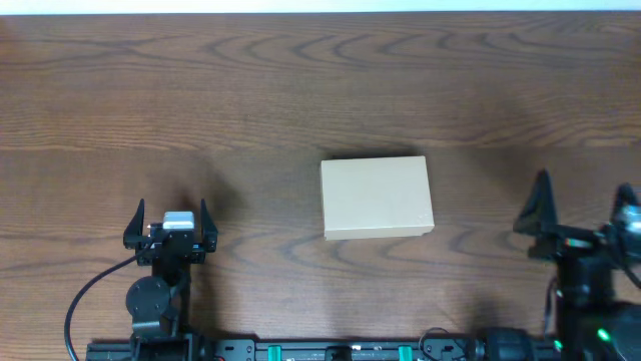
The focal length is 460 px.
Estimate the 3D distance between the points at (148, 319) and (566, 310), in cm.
48.6
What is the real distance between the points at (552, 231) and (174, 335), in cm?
48.6
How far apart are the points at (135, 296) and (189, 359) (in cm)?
12.1
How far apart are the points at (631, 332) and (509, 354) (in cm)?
31.1
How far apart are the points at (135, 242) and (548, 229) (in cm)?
56.0
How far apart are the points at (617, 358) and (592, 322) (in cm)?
3.9
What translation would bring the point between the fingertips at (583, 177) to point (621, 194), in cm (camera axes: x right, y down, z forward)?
4.4, 1.9, -0.2
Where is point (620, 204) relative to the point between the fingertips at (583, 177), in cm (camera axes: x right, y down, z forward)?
4.4, 3.1, 0.0
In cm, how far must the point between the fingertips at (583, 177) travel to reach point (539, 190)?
5.5
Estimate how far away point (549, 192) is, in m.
0.51
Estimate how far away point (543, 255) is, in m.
0.51
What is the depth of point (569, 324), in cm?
47.5
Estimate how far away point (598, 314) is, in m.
0.43
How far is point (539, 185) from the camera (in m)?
0.54
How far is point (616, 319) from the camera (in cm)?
39.7
